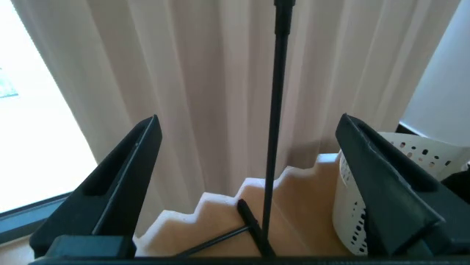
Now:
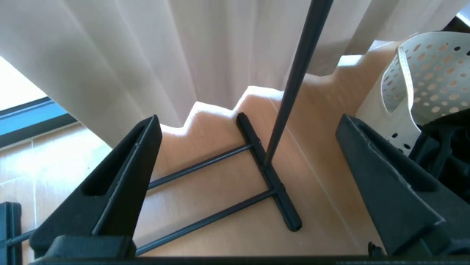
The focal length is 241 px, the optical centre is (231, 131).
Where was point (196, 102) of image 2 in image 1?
[204, 193]
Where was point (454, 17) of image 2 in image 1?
[399, 124]
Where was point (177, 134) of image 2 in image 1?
[187, 220]
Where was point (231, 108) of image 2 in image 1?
[233, 196]
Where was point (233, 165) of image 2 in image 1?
[235, 244]
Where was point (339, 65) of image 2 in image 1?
[317, 161]
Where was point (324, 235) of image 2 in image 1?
out of view
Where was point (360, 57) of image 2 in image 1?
[334, 153]
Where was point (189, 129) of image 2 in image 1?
[197, 217]
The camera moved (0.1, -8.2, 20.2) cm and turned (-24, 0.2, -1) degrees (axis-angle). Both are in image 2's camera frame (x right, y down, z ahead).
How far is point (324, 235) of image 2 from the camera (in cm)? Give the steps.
Same point in image 1: out of view, so can't triangulate
Depth ≈ 63.4 cm
